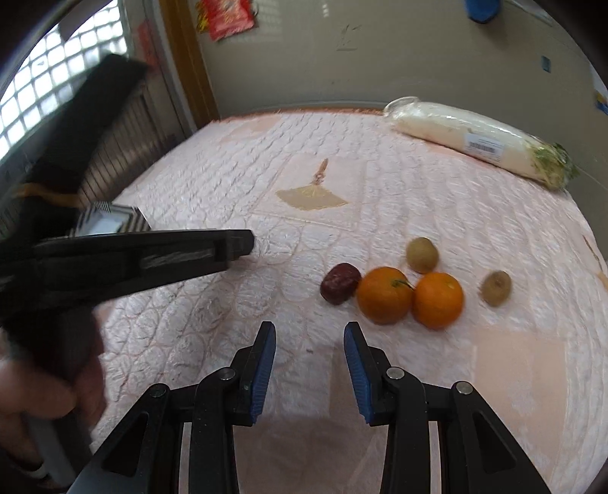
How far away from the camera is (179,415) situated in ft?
0.19

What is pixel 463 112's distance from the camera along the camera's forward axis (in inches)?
8.61

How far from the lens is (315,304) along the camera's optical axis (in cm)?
15.3

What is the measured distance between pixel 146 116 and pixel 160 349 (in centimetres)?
68.4

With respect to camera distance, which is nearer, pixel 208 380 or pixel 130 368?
pixel 208 380

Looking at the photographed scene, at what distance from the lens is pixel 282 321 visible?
148 millimetres

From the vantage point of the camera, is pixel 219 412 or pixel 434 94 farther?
pixel 434 94

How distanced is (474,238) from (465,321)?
3.36 inches

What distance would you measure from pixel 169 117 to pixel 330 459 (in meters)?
0.84

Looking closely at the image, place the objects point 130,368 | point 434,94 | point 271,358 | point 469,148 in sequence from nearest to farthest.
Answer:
point 271,358, point 130,368, point 469,148, point 434,94

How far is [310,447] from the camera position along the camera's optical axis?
9.7cm

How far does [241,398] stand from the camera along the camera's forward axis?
0.223 ft

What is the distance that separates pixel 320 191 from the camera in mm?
232

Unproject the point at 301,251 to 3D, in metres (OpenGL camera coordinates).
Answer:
(-0.003, 0.014, -0.183)

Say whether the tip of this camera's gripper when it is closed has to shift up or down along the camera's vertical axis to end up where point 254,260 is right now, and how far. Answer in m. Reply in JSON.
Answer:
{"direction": "up", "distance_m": 0.044}

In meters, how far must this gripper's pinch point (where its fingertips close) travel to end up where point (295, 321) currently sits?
0.02

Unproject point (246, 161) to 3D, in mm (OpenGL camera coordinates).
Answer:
(-86, 158, -306)

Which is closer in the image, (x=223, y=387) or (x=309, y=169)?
(x=223, y=387)

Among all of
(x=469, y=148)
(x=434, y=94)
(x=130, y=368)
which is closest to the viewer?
(x=130, y=368)

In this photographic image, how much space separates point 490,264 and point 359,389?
0.15 meters

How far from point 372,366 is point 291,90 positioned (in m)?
0.72

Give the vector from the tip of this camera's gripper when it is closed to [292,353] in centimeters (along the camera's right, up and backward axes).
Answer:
(-0.9, -1.3, -0.4)

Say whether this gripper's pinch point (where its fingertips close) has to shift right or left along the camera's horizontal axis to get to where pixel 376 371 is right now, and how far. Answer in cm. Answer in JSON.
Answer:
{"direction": "right", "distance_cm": 2.5}

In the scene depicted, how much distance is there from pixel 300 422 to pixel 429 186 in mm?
247

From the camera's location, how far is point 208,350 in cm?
14.0

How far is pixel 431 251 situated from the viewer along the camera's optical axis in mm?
141

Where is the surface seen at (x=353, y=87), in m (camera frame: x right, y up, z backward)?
(0.129, 0.489, -0.476)
